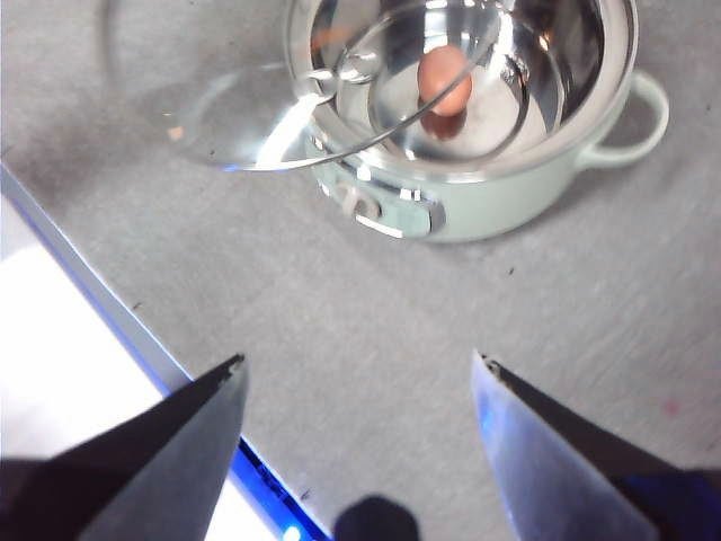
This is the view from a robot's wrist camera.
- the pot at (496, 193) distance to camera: 0.337 metres
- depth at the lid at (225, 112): 0.502 metres
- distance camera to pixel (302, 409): 0.418 metres
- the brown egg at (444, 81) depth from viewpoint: 0.397 metres
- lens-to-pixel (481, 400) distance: 0.127 metres
